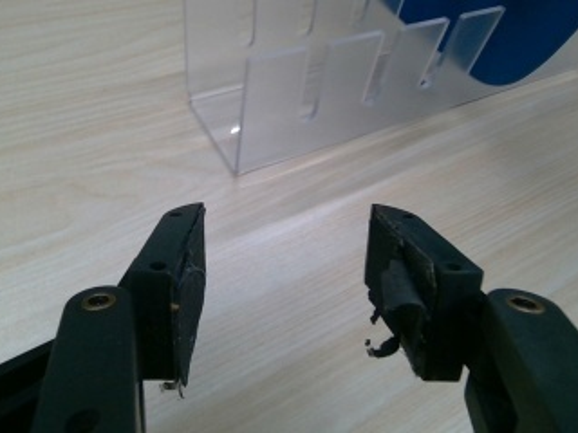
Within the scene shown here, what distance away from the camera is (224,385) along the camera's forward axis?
14.4 centimetres

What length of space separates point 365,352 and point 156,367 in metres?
0.107

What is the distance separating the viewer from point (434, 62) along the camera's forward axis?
21.4cm

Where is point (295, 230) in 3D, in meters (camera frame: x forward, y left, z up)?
(0.190, -0.003, -0.007)

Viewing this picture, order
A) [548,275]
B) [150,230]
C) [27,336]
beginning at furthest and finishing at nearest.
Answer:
[548,275] → [150,230] → [27,336]

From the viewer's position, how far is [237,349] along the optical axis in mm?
153

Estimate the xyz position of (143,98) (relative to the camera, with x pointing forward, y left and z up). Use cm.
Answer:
(22.5, 8.6, 7.0)

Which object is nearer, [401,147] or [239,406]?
[239,406]

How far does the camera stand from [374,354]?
15.7 cm

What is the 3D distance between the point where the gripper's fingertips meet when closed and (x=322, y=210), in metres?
0.088

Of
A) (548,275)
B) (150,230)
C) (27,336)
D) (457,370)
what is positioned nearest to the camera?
(457,370)

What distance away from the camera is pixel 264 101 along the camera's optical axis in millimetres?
169

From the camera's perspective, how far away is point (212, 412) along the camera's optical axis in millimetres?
138

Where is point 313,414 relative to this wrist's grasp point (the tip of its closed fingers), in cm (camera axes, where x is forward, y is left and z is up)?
(3.0, -0.9, -6.5)

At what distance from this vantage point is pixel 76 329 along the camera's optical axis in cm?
6.0

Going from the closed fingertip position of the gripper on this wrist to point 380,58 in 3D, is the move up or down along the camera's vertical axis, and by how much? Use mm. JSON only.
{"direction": "up", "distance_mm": 82}

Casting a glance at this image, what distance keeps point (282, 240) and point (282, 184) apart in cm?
3.4

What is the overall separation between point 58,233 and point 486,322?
0.167m

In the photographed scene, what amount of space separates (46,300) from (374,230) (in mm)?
131

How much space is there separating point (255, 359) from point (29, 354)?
9.9 centimetres

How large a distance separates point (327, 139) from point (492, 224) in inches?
3.79

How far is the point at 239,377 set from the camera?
0.147m

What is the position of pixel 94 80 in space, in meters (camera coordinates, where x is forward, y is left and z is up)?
(0.228, 0.118, 0.083)

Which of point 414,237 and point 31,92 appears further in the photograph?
point 31,92

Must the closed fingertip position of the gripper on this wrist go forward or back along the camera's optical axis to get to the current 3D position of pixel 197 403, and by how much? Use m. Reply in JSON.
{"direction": "forward", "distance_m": 0.025}

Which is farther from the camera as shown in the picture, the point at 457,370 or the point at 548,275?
the point at 548,275

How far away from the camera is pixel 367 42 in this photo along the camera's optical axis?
0.566ft
